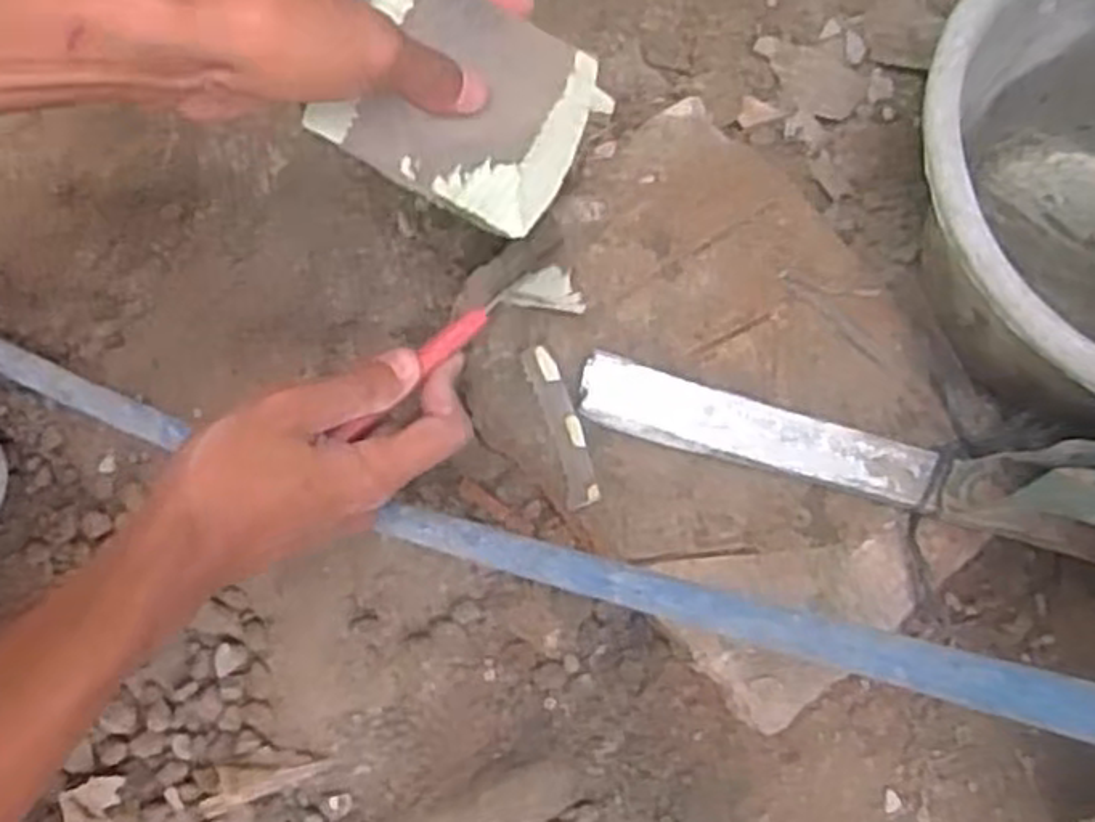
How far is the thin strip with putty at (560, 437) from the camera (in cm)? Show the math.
Edge pixels: (536, 345), (587, 506)
Real span ≈ 8.1 cm
Apparent span = √((587 − 536)² + (506 − 345)²) = 169 px
Focal length ≈ 1090 px
Depth = focal length × real span / apparent span = 1090 × 8.1 / 169 = 52.2 cm
